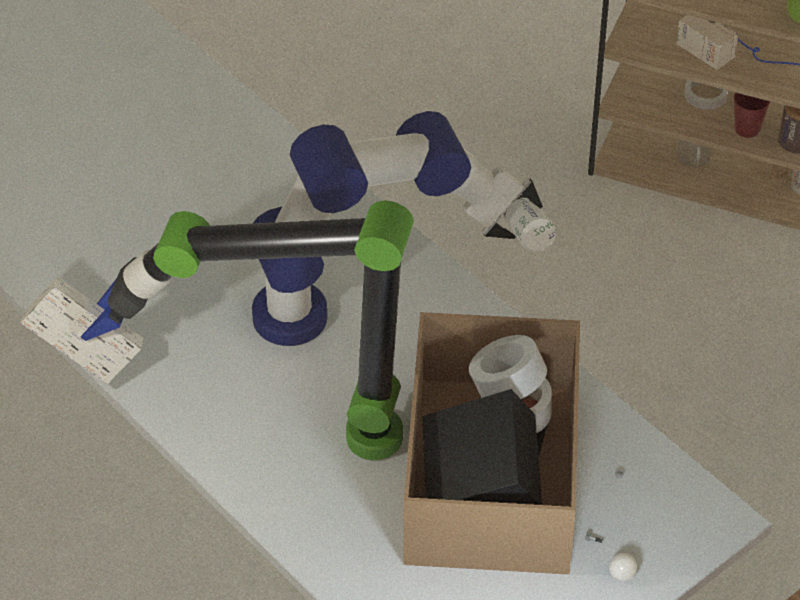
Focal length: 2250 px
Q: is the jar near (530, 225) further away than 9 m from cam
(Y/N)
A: N
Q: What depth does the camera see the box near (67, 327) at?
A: 3.65 m
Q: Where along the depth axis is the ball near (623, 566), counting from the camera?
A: 3.48 m
